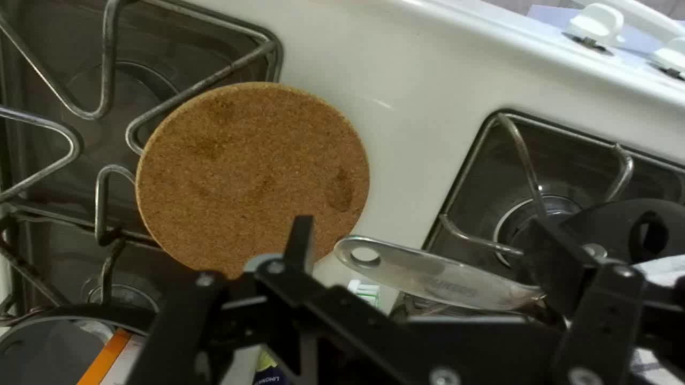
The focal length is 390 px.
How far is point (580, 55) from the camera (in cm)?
29.4
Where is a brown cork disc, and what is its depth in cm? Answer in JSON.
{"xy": [251, 176], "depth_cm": 30.7}
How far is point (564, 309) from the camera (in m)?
0.133
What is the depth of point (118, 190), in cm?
35.7
